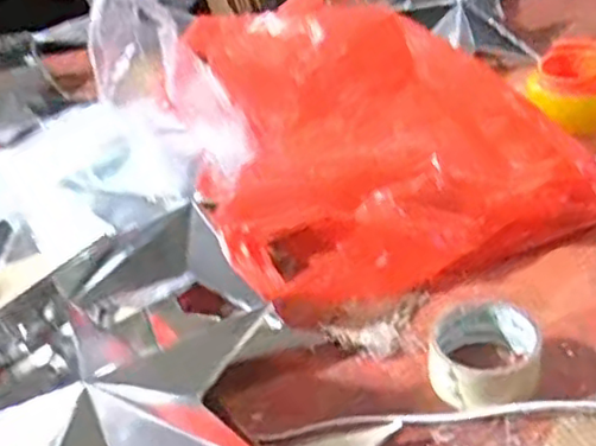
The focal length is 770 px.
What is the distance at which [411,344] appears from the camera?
633 millimetres

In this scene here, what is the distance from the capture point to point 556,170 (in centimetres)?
74.7

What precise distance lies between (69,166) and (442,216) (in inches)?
17.00

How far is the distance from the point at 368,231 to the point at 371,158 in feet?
0.255

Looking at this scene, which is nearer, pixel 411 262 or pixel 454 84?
pixel 411 262

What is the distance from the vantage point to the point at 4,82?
116.7 centimetres

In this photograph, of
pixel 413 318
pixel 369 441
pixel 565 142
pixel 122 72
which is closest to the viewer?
pixel 369 441

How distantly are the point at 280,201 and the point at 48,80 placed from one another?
620 millimetres

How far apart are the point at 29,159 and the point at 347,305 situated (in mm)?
430

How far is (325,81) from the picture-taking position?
789mm

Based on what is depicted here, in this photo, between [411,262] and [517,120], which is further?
[517,120]

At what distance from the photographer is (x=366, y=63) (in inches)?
31.75

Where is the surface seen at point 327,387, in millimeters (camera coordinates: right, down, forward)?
(23, 132, 611)

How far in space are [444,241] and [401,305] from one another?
6.8 centimetres

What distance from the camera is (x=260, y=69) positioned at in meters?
0.803

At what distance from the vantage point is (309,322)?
677mm

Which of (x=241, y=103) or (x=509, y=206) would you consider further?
(x=241, y=103)

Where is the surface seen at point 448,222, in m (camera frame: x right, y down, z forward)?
(0.135, -0.001, 0.684)

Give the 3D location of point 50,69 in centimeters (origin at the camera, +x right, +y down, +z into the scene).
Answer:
(-35.3, -21.9, 118.3)

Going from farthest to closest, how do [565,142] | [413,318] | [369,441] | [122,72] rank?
[122,72] > [565,142] > [413,318] > [369,441]

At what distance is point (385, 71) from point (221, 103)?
0.181 m

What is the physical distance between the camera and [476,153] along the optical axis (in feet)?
2.638

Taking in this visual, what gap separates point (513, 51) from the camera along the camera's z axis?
3.530 feet
